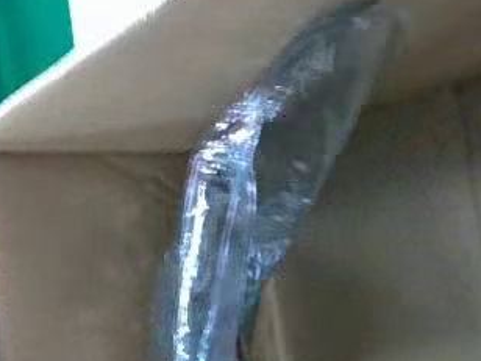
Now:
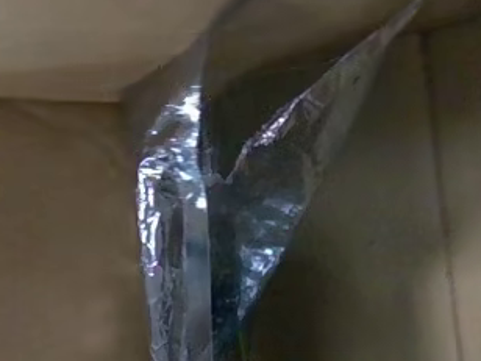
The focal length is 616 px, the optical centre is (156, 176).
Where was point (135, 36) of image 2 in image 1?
[217, 100]
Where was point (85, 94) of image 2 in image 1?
[159, 145]
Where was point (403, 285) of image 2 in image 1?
[451, 302]
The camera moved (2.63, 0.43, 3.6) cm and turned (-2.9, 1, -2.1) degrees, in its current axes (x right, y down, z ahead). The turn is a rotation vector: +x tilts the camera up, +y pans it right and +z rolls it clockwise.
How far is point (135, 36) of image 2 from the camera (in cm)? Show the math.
Match in image 1: (217, 100)
Lens distortion: small
With the camera's turn undone = (217, 100) rotated by (2.9, -1, 2.1) degrees = (210, 70)
Shift in x = 210 - 135 = 75 px
Pixels from centre = 210 - 156 = 54 px
Depth = (focal length · move right - pixels from centre · move ahead) / shift = (616 · 2.63 - 54 · 3.6) / 75 = (1620.08 - 194.4) / 75 = 1425.68 / 75 = 19.0 cm
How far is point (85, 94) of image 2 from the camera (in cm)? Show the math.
Match in image 1: (159, 145)
Lens distortion: small
With the camera's turn undone = (159, 145) rotated by (2.9, -1, 2.1) degrees = (150, 114)
Shift in x = 150 - 85 = 65 px
Pixels from centre = 150 - 156 = -6 px
Depth = (focal length · move right - pixels from centre · move ahead) / shift = (616 · 2.63 - (-6) · 3.6) / 65 = (1620.08 - (-21.6)) / 65 = 1641.68 / 65 = 25.3 cm
